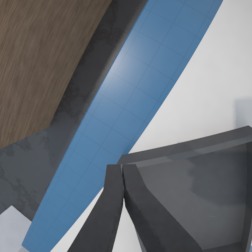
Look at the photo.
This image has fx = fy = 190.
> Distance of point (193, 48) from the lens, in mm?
194
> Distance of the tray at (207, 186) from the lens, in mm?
225
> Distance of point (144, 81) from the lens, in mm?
214
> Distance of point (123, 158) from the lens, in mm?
224
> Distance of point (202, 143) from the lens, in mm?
199
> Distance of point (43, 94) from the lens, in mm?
709
